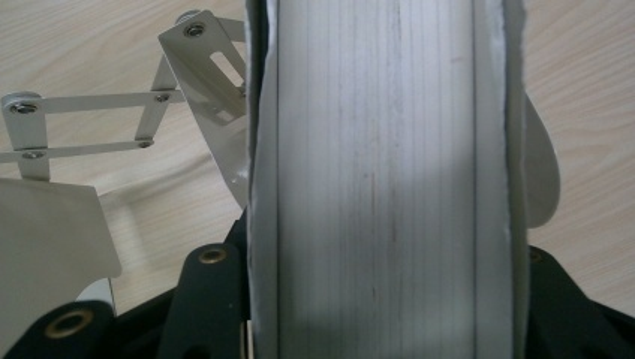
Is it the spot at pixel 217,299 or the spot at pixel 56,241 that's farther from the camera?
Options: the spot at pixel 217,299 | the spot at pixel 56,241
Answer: the spot at pixel 56,241
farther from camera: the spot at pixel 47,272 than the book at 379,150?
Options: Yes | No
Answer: Yes
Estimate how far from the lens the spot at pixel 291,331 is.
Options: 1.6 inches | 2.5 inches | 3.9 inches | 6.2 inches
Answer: 2.5 inches
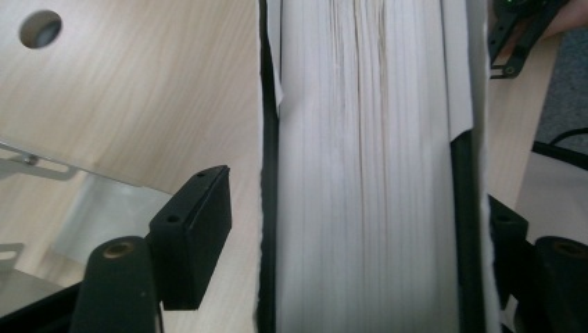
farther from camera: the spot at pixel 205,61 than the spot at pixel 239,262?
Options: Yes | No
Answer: Yes
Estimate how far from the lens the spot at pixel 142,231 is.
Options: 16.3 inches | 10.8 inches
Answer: 10.8 inches
